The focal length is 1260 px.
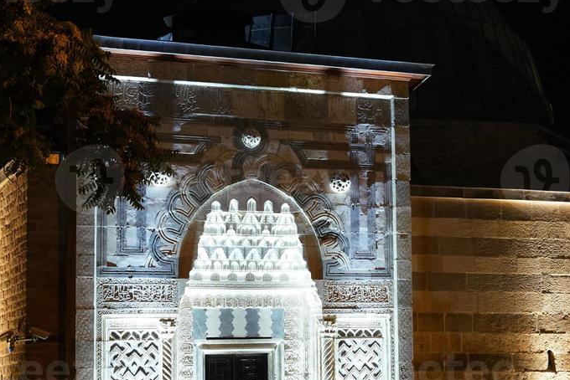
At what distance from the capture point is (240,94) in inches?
906

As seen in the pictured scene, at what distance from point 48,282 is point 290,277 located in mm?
4353

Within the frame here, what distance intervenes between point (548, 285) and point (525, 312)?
2.49 feet

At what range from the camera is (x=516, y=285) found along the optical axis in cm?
2421

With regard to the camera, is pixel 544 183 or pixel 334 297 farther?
pixel 544 183

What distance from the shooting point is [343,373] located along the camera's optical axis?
75.6 feet

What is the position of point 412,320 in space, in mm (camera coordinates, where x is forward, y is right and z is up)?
(23596, 2407, -2456)

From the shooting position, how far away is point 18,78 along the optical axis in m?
17.2

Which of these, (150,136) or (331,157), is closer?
(150,136)

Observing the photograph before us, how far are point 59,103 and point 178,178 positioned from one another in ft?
16.1

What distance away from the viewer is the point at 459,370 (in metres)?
23.8

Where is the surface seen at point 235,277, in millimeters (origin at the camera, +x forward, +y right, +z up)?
(23064, -904, -1599)

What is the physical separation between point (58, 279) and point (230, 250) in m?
3.11

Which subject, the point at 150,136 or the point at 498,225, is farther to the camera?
the point at 498,225

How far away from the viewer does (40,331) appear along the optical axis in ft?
73.1

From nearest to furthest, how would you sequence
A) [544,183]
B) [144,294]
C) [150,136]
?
1. [150,136]
2. [144,294]
3. [544,183]

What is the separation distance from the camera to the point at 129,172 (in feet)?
60.9

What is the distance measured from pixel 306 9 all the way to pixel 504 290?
13.8 metres

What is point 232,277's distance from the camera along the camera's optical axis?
2305 centimetres

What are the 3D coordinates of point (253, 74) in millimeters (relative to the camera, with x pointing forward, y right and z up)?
(23041, -566, 2097)

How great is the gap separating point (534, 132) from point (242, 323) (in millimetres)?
14860

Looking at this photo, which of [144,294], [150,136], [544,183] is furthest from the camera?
[544,183]

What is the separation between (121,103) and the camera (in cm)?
2215
